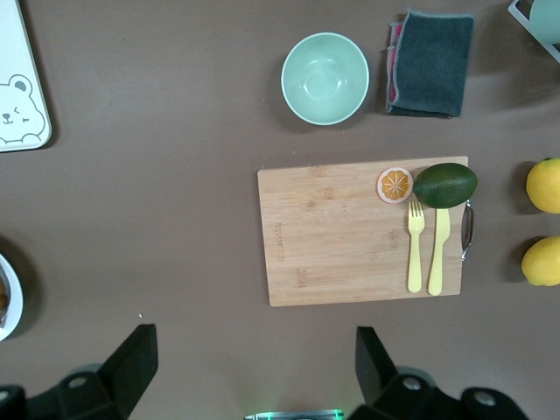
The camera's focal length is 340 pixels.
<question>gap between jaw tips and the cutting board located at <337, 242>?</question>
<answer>41.0 centimeters</answer>
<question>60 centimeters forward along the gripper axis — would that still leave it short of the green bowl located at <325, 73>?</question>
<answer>no</answer>
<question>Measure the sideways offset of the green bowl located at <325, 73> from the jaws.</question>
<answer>right: 7.8 centimeters</answer>
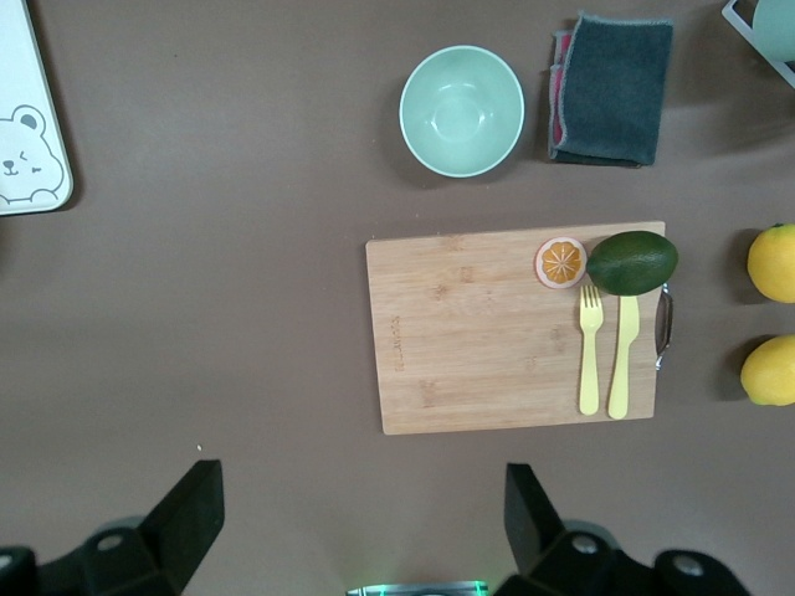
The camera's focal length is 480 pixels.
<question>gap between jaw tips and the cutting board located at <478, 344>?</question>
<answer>40.9 centimeters</answer>
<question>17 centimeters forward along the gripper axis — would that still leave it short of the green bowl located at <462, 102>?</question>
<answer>yes</answer>
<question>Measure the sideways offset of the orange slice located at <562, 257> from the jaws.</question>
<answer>right: 19.2 centimeters</answer>
